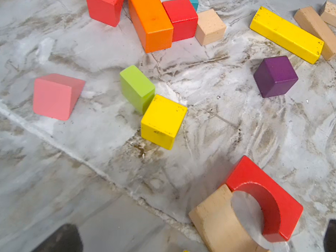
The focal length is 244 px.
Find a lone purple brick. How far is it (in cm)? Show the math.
Position in the image: (275, 76)
Endpoints: (257, 84), (293, 68)
Size in pixels = √((293 - 257)² + (84 - 68)²) = 39 px
Real size ≈ 3.9 cm
Distance from the camera = focal length × real size / size in pixels = 244 × 3.9 / 39 = 24.4 cm
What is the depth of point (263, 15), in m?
0.30
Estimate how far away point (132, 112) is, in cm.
22.2
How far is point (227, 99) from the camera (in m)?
0.25
